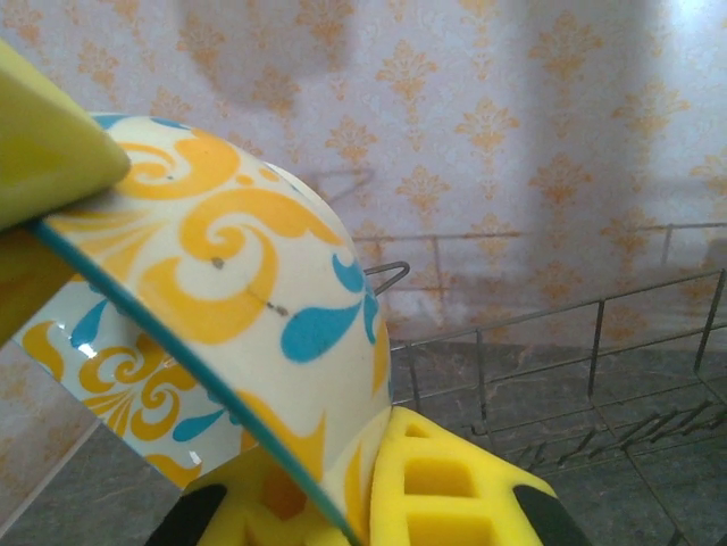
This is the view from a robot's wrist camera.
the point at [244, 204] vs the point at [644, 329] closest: The point at [244, 204]
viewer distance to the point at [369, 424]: 2.7 in
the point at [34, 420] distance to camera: 23.3 in
